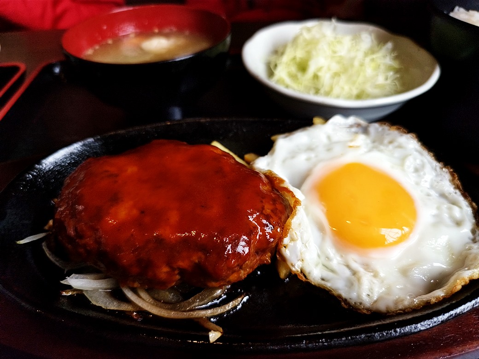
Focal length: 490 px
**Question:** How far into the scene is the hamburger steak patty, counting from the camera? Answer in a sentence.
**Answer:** The depth at the hamburger steak patty is 247 mm.

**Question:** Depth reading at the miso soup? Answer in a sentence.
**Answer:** From the viewpoint of this photo, the miso soup is 355 mm away.

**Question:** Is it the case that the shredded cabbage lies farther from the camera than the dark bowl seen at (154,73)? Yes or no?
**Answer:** yes

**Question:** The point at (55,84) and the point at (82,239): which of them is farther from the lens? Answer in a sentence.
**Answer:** In terms of distance to the camera, between the point at (55,84) and the point at (82,239) the larger belongs to the point at (55,84).

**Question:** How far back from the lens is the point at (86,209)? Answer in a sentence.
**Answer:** As far as I can tell, the point at (86,209) is 251 mm from the camera.

